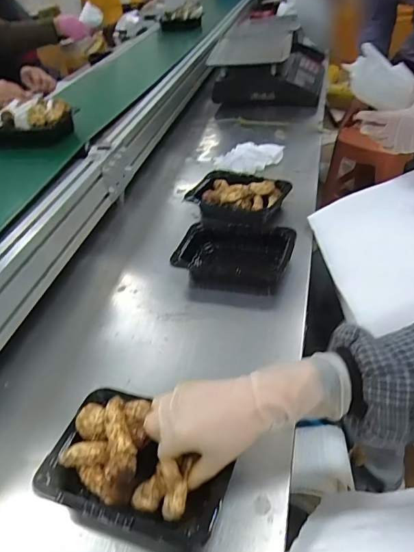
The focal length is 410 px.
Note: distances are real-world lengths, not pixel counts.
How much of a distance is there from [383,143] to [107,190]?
0.547 metres

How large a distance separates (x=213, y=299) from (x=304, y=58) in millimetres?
1380

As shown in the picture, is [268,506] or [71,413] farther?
[71,413]

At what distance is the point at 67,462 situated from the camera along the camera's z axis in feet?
1.335

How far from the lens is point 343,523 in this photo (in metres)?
0.387

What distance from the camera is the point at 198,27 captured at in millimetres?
2009

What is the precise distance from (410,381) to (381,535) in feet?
0.527

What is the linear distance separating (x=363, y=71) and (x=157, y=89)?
73.5 centimetres

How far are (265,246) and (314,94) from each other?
871 mm

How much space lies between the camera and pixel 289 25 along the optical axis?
167.5 cm

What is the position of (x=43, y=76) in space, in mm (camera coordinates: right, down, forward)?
(-603, -740, 1604)

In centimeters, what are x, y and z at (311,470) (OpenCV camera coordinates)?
(15.5, 28.9, 57.8)

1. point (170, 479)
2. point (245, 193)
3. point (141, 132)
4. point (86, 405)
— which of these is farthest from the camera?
point (141, 132)

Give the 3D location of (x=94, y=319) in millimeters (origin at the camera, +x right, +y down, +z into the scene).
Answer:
(-222, 87, 820)

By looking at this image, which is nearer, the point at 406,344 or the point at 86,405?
the point at 406,344

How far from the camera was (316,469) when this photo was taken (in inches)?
22.72

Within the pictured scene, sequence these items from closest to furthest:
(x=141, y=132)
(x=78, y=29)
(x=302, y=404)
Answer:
(x=302, y=404) → (x=141, y=132) → (x=78, y=29)

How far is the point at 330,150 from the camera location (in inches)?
106.59

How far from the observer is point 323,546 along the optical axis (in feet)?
1.188

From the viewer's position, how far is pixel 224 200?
2.677 ft

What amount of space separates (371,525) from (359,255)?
0.406m

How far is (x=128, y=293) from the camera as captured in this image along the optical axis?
0.680 m

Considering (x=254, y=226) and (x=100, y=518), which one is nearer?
(x=100, y=518)
